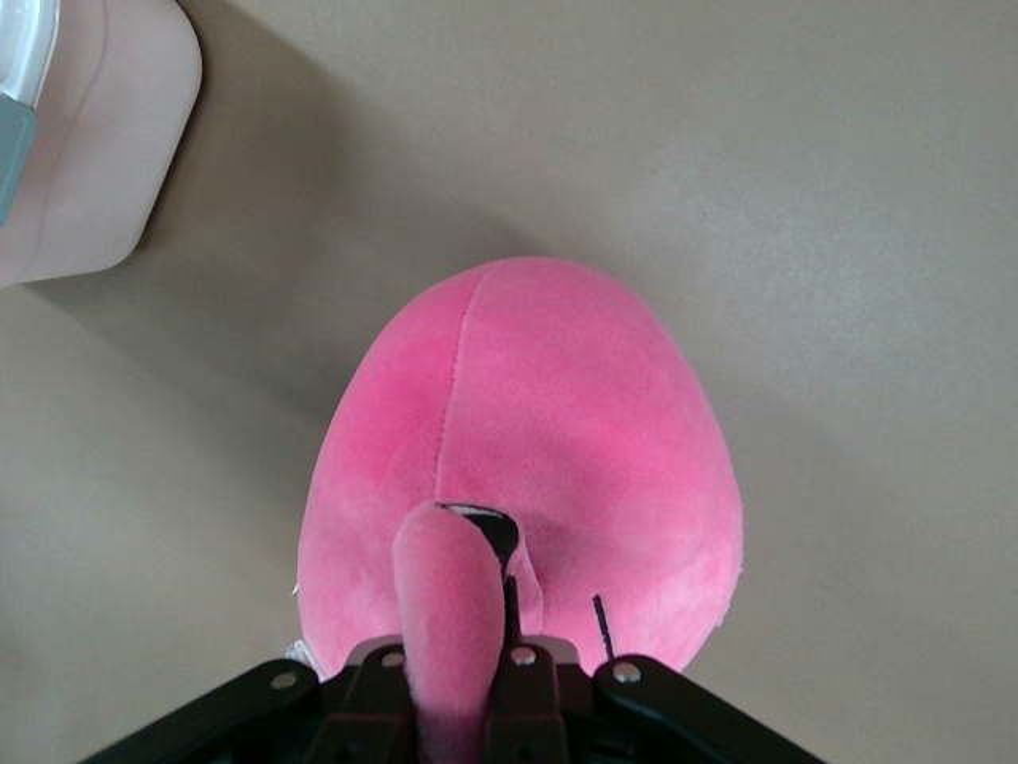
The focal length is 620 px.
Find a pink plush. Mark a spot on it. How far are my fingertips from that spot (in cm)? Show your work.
Where the fingertips would meet: at (472, 608), depth: about 16.4 cm
Pink plush: at (528, 393), depth: about 17.5 cm
Ahead = object depth - fingertip depth = 17.5 - 16.4 = 1.1 cm
Right of the fingertips: about 1.5 cm
Down from the fingertips: about -5.7 cm
Total distance = sqrt(ahead^2 + right^2 + down^2) = sqrt(1.1^2 + 1.5^2 + (-5.7)^2) = 6.0 cm
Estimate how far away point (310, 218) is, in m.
0.403
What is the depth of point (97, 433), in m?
0.483
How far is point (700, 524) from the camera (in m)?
0.181
